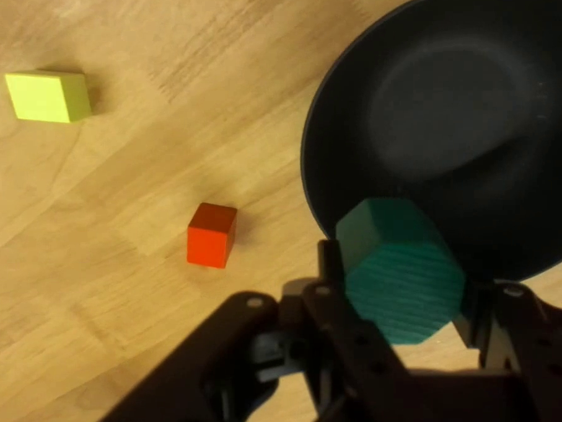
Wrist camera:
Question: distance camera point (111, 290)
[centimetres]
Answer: 40.5

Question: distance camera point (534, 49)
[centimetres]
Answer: 24.6

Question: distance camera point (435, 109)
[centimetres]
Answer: 27.9

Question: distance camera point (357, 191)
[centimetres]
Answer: 29.0

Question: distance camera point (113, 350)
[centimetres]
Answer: 44.8

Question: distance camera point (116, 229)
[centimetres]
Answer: 36.8

